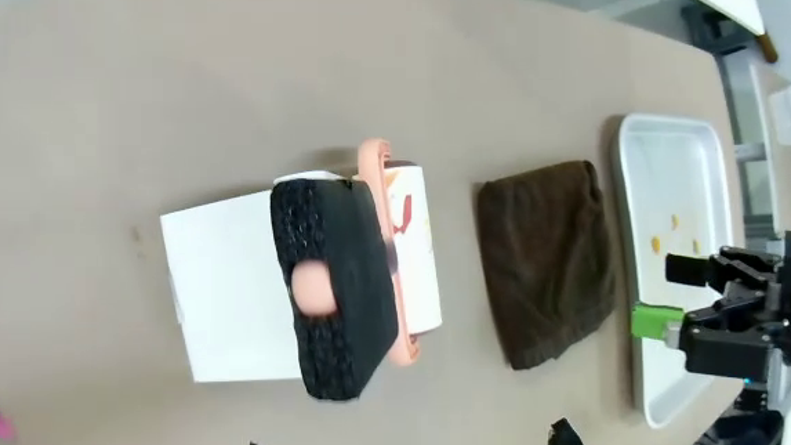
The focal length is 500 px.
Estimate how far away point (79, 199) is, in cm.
25.8
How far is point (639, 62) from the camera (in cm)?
52.2
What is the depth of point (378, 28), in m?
0.35
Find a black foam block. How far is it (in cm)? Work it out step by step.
Position in the image: (323, 219)
Endpoints: (317, 179), (360, 392)
Span in pixels = √((360 - 317)² + (392 - 179)²) = 217 px
True span ≈ 7.7 cm
Depth = focal length · true span / span in pixels = 500 · 7.7 / 217 = 17.7 cm
